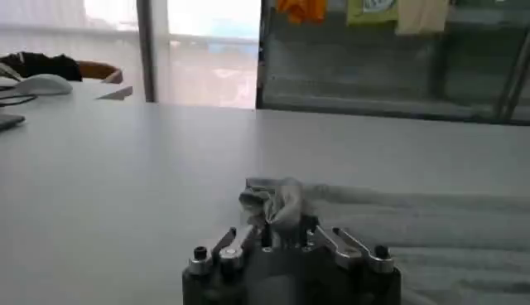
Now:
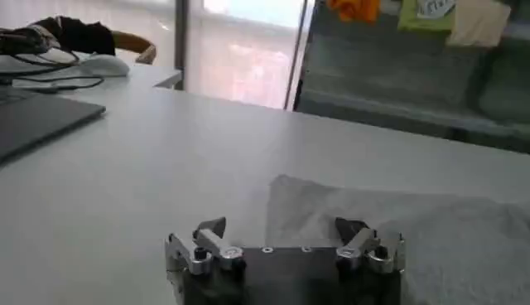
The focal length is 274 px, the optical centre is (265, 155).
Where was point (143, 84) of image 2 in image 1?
[83, 98]
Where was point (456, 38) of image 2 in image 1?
[404, 27]
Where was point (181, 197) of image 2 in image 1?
[73, 185]
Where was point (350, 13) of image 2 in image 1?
[299, 14]
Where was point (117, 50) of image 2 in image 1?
[83, 78]
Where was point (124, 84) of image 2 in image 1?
[66, 100]
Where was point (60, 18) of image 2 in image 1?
[21, 54]
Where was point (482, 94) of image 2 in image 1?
[444, 81]
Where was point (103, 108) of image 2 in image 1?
[21, 119]
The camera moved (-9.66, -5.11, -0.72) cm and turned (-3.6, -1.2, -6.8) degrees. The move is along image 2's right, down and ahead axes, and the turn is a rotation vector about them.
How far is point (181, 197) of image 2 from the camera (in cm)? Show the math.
In image 1: (73, 185)
Lens distortion: small
Without the rotation = (73, 185) rotated by (3.6, 1.2, 6.8) degrees = (81, 145)
Shift in x = 81 - 181 = -100 px
Pixels from centre = 81 - 265 = -184 px
Depth = (focal length * move right - pixels from centre * move ahead) / shift = (274 * (-9.66) - (-184) * (-0.72)) / (-100) = (-2646.84 - 132.48) / (-100) = -2779.32 / (-100) = 27.8 cm
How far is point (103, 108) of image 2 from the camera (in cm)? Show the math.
In image 1: (21, 119)
Lens distortion: small
Without the rotation = (21, 119) rotated by (3.6, 1.2, 6.8) degrees = (35, 74)
Shift in x = 35 - 103 = -68 px
Pixels from centre = 35 - 265 = -230 px
Depth = (focal length * move right - pixels from centre * move ahead) / shift = (274 * (-9.66) - (-230) * (-0.72)) / (-68) = (-2646.84 - 165.6) / (-68) = -2812.44 / (-68) = 41.4 cm
